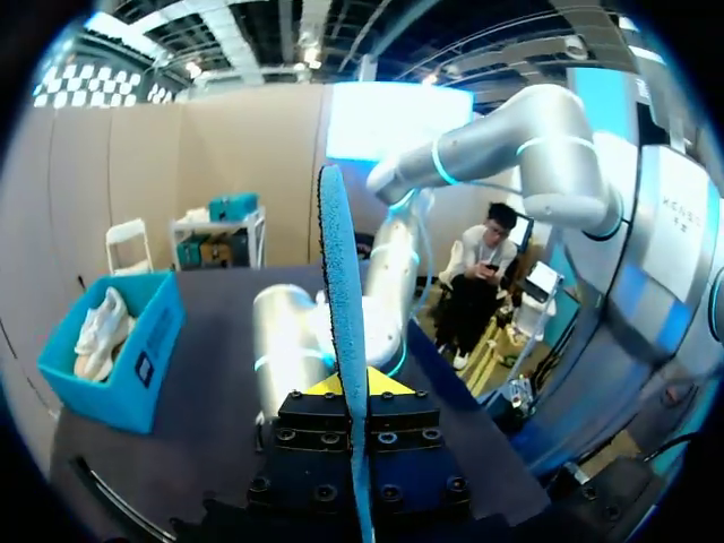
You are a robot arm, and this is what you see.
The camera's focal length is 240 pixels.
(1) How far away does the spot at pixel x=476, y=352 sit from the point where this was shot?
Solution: around 166 cm
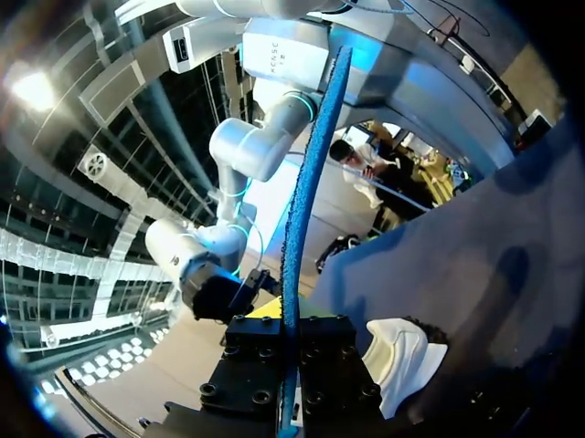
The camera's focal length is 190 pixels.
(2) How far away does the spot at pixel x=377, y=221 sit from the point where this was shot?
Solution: around 238 cm
